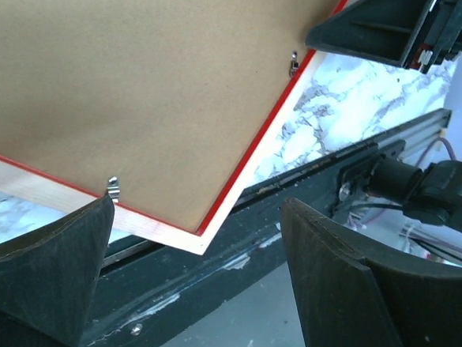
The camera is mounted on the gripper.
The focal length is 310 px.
After going 150 millimetres forward, am I still short of the brown backing board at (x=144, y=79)? Format: JSON
Answer:
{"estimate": false}
left or right of the gripper, the brown backing board? Format: JSON
Answer:
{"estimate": "left"}
